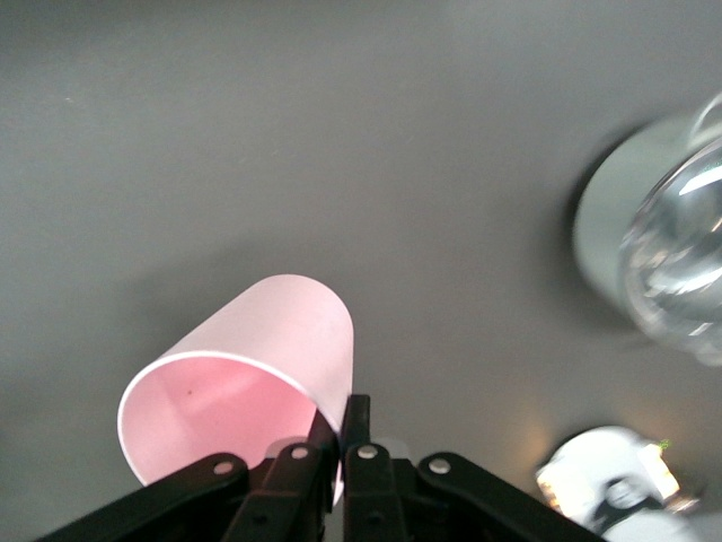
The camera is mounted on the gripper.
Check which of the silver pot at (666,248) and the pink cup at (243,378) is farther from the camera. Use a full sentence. Between the silver pot at (666,248) and the pink cup at (243,378), the one lying at greater depth is the silver pot.
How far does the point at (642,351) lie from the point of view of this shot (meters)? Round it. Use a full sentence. From the lens, the point at (642,351) is about 0.64 meters away.
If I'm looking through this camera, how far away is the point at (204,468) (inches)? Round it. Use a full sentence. The point at (204,468) appears at a camera distance of 6 inches.
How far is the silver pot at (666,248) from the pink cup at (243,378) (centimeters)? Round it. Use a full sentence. In the real scene, the silver pot at (666,248) and the pink cup at (243,378) are separated by 52 centimeters, point to point.
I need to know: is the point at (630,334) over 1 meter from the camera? no
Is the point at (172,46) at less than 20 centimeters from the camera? no
